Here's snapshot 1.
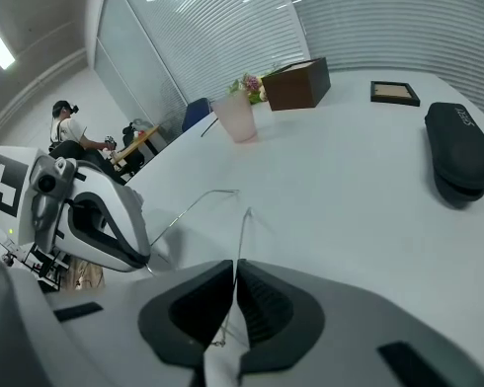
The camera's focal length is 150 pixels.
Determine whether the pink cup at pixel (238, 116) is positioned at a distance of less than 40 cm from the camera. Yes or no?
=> yes
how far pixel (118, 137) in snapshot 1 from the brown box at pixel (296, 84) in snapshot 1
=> about 338.2 cm
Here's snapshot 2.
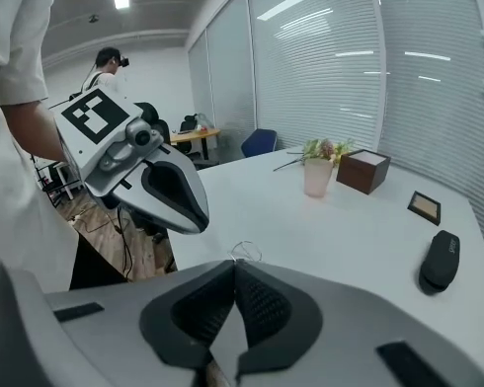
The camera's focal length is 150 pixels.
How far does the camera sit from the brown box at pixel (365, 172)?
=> about 39.1 cm
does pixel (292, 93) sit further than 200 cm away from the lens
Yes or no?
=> no
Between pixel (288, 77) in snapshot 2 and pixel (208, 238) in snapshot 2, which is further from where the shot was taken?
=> pixel (288, 77) in snapshot 2
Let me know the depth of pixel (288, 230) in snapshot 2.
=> about 31.6 cm
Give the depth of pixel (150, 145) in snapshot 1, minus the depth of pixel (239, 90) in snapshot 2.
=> 29.7 cm
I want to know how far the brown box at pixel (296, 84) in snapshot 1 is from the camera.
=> about 29.4 cm
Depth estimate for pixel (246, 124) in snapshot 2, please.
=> about 162.0 cm
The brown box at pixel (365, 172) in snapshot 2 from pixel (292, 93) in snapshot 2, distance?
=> about 92.8 cm
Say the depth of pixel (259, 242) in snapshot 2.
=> about 29.3 cm
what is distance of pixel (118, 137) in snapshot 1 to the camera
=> about 232.8 cm
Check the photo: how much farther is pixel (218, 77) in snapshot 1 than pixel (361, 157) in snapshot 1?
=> about 69.9 cm
